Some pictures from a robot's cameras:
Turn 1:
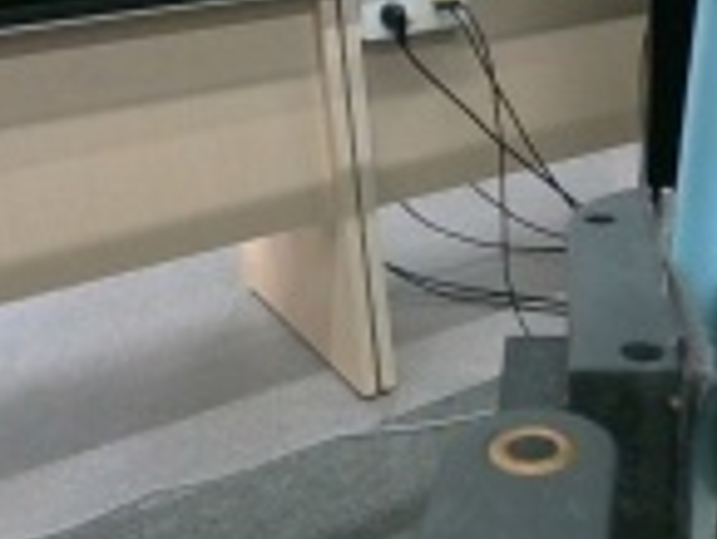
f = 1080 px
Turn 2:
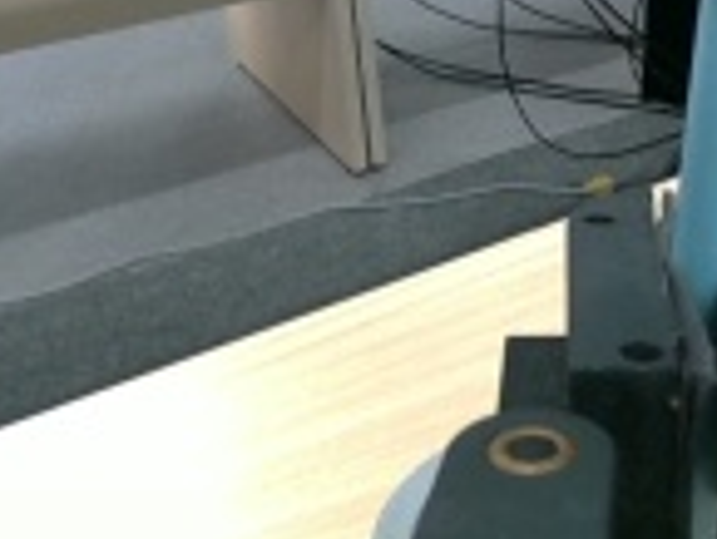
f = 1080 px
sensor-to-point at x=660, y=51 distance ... 1.48 m
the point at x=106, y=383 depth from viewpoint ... 1.42 m
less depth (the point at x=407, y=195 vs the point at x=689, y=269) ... the point at x=689, y=269
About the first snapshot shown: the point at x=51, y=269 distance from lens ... 1.53 m
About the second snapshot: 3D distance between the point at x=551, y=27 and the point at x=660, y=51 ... 0.65 m
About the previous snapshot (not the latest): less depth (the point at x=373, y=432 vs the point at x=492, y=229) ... the point at x=373, y=432
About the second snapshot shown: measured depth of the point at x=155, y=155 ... 1.89 m
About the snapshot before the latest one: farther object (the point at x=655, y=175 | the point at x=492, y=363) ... the point at x=492, y=363
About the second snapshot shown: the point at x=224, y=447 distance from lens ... 0.34 m
